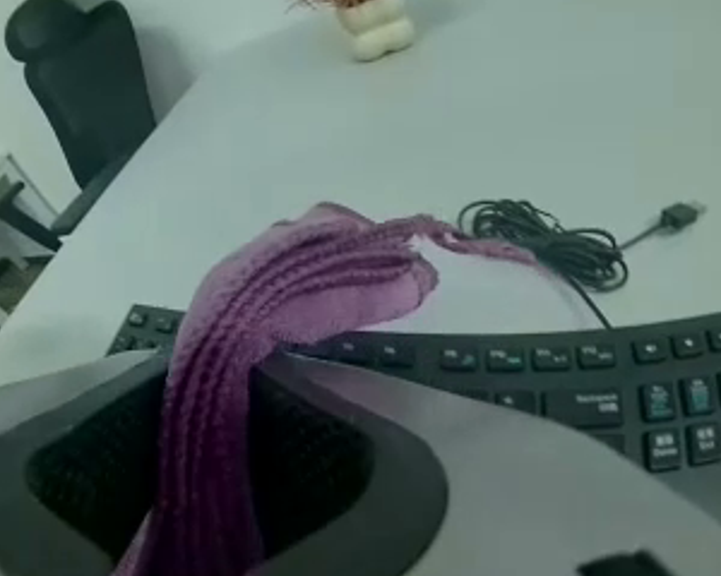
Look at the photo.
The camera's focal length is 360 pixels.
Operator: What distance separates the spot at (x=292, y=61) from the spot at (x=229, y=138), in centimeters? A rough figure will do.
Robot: 23
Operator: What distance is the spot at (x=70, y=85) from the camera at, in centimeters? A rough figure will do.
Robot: 65
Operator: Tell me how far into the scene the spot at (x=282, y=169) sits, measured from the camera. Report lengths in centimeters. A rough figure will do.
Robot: 34
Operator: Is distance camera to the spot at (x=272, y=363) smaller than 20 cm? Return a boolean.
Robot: true
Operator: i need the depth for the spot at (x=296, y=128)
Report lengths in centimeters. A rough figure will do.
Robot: 39
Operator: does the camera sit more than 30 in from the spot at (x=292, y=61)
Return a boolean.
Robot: false
